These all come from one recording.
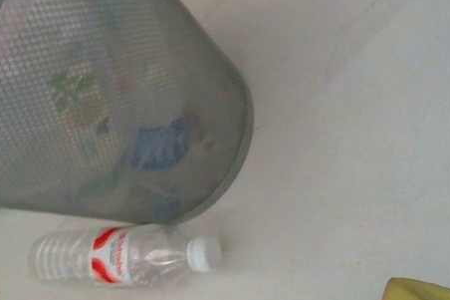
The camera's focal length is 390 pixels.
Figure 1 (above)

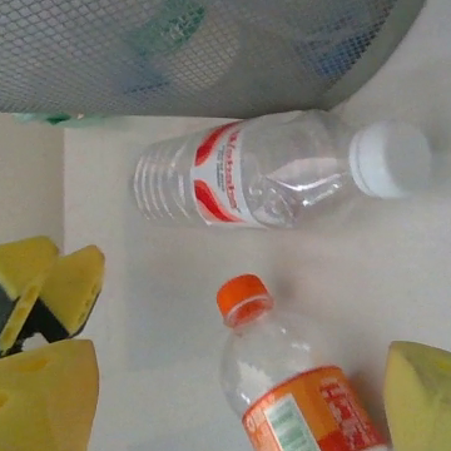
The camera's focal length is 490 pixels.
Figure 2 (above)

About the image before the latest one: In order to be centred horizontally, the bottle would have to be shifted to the right.
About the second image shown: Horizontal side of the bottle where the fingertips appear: left
